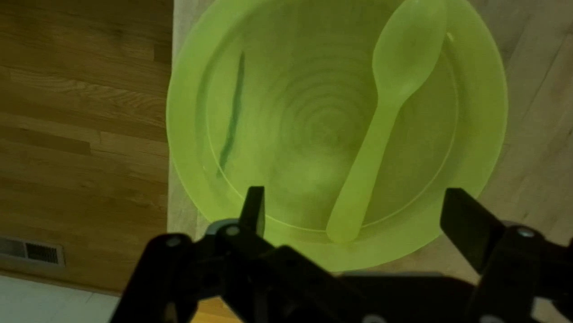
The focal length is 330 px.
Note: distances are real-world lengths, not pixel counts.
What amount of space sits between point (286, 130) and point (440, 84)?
9.3 centimetres

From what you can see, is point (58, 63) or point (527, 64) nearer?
point (527, 64)

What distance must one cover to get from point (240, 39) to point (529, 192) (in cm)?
20.7

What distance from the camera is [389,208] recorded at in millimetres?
225

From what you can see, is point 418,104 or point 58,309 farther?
point 58,309

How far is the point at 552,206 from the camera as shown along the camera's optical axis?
219mm

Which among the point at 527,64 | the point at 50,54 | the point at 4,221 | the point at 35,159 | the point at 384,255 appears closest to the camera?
the point at 527,64

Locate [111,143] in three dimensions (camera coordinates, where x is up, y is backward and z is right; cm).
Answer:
(6.9, -125.6, -66.1)

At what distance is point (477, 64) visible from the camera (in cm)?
17.1

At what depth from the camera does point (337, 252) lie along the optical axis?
233mm

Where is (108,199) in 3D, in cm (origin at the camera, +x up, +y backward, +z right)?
(-15.8, -137.1, -73.5)

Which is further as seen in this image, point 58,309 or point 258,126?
point 58,309

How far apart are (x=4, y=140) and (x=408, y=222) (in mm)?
1561

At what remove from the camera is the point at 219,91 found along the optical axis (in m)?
0.195

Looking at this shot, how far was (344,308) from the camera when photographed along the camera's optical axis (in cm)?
7.2

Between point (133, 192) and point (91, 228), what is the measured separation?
0.285 meters

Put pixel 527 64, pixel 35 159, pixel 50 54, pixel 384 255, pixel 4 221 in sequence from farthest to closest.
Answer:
pixel 4 221 > pixel 35 159 > pixel 50 54 > pixel 384 255 > pixel 527 64

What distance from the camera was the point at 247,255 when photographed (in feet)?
0.323

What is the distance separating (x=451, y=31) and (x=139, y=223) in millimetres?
1475

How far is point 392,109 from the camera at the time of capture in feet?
0.611

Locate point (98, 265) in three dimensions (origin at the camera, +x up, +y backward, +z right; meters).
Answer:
(-0.475, -1.520, -0.859)

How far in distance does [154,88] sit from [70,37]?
29.6 cm

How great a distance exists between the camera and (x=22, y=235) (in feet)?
4.799
